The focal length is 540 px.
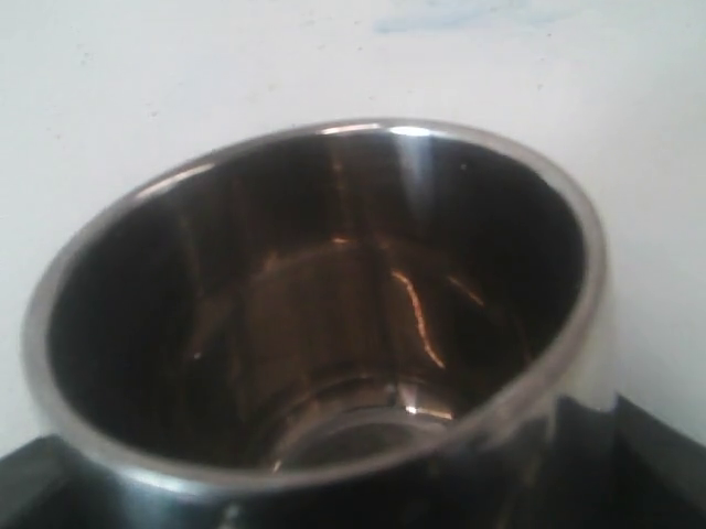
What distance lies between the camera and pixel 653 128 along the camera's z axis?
7.43 inches

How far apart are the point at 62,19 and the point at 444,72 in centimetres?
21.0

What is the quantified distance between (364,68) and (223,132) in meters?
0.066

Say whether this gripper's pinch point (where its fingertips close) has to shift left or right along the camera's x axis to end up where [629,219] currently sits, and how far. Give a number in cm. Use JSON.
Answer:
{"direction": "right", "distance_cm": 8.4}

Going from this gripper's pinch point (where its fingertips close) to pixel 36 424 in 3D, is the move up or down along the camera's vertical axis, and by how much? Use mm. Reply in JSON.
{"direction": "down", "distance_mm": 20}

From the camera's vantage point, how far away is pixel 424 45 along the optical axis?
23.6 cm

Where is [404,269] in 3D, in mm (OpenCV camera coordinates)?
(12, 7, 121)

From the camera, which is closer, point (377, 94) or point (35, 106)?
point (377, 94)

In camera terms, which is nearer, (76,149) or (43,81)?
(76,149)

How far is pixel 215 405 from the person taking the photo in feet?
0.374

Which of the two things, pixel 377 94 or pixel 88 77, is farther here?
pixel 88 77

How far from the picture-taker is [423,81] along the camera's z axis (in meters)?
0.223

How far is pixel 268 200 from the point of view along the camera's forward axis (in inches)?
4.45

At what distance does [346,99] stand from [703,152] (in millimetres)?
128

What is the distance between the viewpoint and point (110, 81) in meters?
0.254

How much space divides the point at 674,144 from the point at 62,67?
26.6 cm

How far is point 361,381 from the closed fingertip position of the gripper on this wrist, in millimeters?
15

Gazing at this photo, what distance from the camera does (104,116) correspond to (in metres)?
0.239

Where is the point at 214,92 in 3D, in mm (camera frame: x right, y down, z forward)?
(-60, -65, 239)

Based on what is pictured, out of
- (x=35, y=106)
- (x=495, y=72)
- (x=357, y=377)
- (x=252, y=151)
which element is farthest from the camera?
(x=35, y=106)

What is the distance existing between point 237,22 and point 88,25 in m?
0.083

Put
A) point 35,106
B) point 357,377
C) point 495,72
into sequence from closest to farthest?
point 357,377, point 495,72, point 35,106

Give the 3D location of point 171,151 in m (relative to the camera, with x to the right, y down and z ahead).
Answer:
(-0.072, -0.036, 0.219)

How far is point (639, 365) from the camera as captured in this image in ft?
0.463

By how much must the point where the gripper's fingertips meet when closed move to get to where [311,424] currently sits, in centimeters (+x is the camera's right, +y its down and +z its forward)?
(-1.1, 1.3, 1.3)

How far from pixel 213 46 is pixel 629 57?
0.181 metres

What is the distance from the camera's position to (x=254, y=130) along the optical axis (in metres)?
0.219
